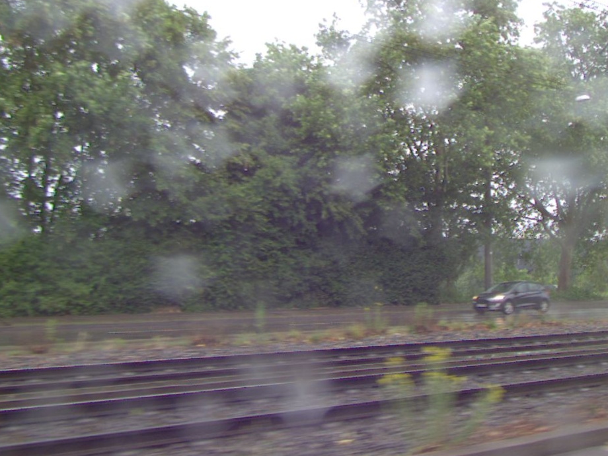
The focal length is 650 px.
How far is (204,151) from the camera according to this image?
1128 inches

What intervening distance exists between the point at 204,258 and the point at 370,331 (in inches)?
586

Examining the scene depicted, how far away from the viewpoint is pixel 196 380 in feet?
26.2

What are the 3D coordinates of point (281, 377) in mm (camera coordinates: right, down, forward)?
(-293, 1917, 8633)

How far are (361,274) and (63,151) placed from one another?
14961 mm

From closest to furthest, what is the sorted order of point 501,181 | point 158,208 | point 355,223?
point 158,208
point 355,223
point 501,181

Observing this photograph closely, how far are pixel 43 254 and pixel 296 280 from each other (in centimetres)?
1120

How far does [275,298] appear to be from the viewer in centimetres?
2974

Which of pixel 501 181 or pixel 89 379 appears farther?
pixel 501 181

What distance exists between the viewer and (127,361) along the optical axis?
10080 mm

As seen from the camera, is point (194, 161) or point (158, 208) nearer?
point (158, 208)

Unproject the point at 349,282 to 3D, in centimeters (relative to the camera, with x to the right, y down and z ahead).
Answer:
(222, 256, 3155)

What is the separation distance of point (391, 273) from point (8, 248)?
17.7 metres

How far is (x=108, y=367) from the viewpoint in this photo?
997cm

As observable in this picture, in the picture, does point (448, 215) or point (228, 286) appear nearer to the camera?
point (228, 286)

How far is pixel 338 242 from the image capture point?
31.5 metres

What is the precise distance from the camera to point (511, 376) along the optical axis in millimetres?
9129

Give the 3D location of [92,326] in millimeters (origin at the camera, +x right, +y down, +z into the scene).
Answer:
(-8170, 3669, 25150)

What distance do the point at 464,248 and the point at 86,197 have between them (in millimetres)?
20465

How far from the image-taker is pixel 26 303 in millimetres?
23547

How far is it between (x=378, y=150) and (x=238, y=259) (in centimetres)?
791

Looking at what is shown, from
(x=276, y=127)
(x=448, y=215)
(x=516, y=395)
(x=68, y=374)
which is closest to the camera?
(x=516, y=395)

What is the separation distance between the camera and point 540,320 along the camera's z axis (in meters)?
17.4
